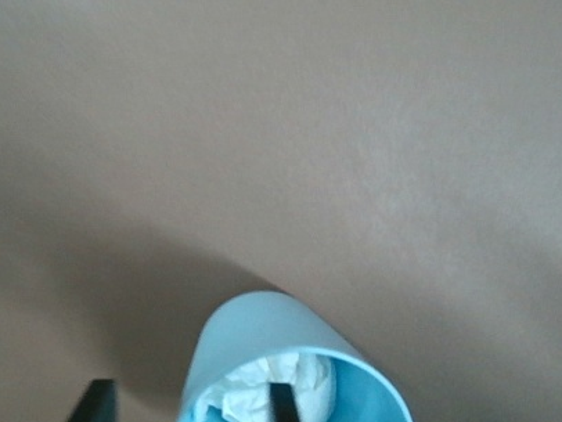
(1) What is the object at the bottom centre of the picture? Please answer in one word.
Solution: Cup
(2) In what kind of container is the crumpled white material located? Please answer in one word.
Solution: Cup
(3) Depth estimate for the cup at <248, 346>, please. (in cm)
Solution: Approx. 16.1 cm.
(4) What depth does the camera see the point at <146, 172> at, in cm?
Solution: Approx. 21.7 cm.
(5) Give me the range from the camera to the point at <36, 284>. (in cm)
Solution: Approx. 21.8 cm.
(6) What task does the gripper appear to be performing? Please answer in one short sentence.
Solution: The gripper appears to be either placing crumpled white material into a blue cup or removing it from the cup.
